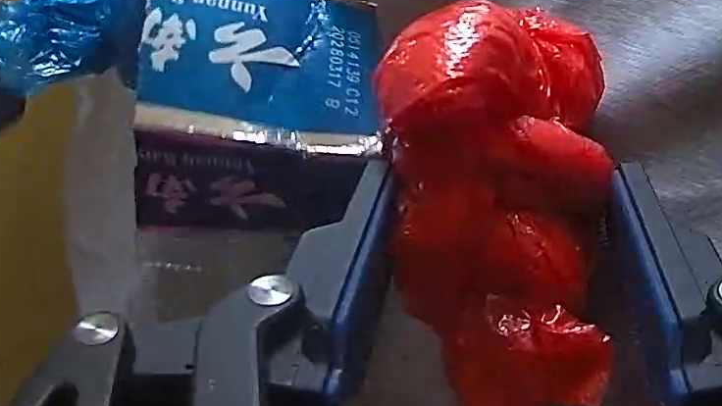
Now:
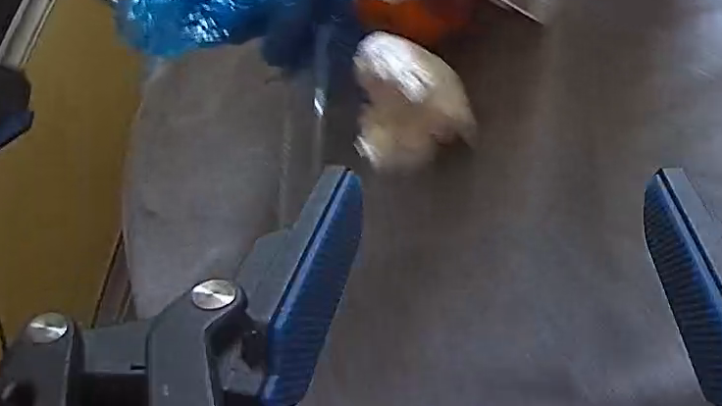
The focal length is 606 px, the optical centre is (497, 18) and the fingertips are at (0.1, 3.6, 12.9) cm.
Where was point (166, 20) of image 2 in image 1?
[15, 62]
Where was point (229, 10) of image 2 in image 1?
[78, 41]
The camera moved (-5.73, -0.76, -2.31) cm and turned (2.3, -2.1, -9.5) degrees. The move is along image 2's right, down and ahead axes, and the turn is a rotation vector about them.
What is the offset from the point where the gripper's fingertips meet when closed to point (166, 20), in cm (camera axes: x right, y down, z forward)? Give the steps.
Match in image 1: (15, 62)
Lens distortion: too large to triangulate
Depth ~ 22.2 cm
Right of the camera ~ -13.6 cm
Down from the camera ~ 0.1 cm
From the fingertips = (right, down, depth) - fingertips = (-13.6, 0.1, 22.2) - (0.1, 3.6, 12.9) = (-13.7, -3.5, 9.3) cm
Between the fingers? no
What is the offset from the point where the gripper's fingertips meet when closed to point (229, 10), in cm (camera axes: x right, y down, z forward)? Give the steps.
Match in image 1: (78, 41)
Lens distortion: too large to triangulate
Depth ~ 24.3 cm
Right of the camera ~ -11.6 cm
Down from the camera ~ -0.4 cm
From the fingertips = (right, down, depth) - fingertips = (-11.6, -0.4, 24.3) - (0.1, 3.6, 12.9) = (-11.7, -4.0, 11.4) cm
Between the fingers? no
